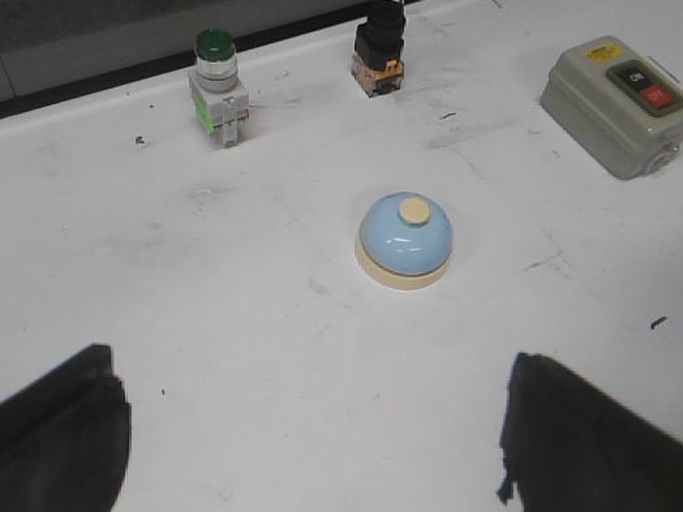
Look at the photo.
What depth does the camera see the spot at (34, 186) at in centimeters? Just the number.
42.3
How far off is the spot at (17, 382) from whoever took this picture in centimeters? Just the number.
34.9
Tell me if the spot at (349, 327) is beyond 20 cm from the camera.
Yes.
Quick one: depth of the spot at (403, 293) in centimeters? Just the number.
40.6
